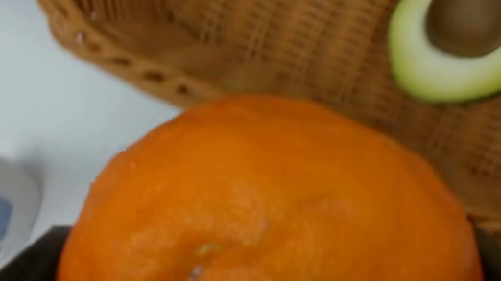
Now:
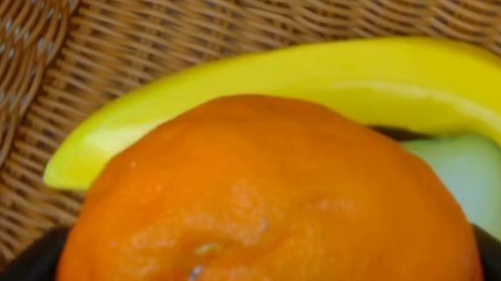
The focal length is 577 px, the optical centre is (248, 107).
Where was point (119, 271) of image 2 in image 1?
moved
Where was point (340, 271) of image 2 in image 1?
moved
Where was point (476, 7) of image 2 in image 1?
out of view
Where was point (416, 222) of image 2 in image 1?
moved
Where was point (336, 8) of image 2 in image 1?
out of view
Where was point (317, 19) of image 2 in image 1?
out of view
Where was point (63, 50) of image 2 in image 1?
out of view
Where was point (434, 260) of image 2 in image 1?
moved
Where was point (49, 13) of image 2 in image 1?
out of view
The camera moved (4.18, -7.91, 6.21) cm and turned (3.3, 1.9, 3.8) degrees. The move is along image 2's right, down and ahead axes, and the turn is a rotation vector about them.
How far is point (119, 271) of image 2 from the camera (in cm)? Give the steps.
In image 1: it moved, so can't triangulate
Estimated depth ≈ 8.2 cm
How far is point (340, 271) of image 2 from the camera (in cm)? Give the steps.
In image 1: it moved, so can't triangulate
Estimated depth ≈ 7.9 cm
